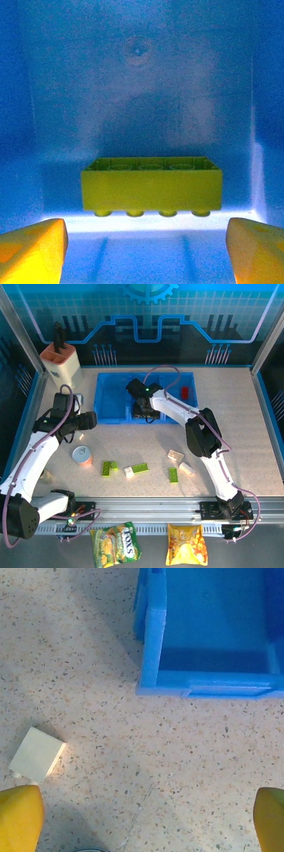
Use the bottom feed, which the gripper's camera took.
the white brick at (x=36, y=754) distance from lens = 24.5cm.
side offset the white brick at (x=36, y=754) = Left by 9.2cm.
